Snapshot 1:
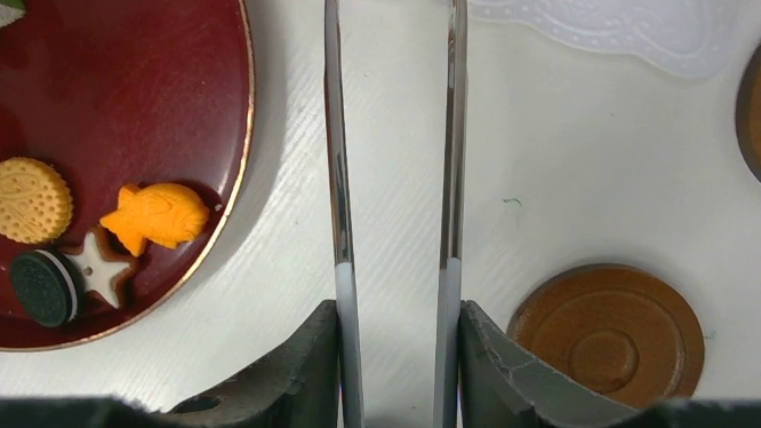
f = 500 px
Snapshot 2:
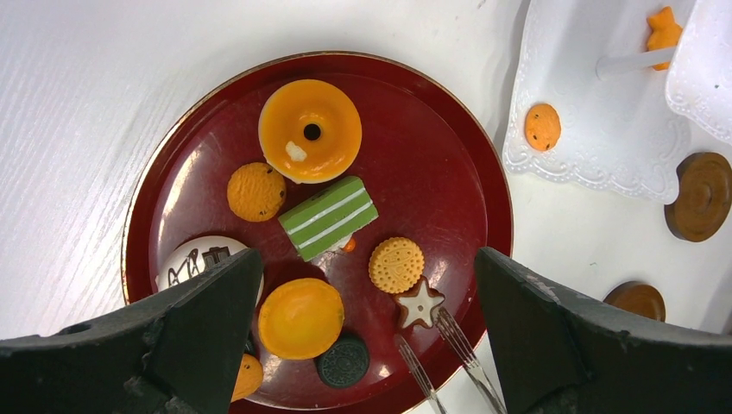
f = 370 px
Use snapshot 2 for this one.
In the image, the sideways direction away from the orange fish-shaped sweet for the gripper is left.
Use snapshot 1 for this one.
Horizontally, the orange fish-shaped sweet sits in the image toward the left.
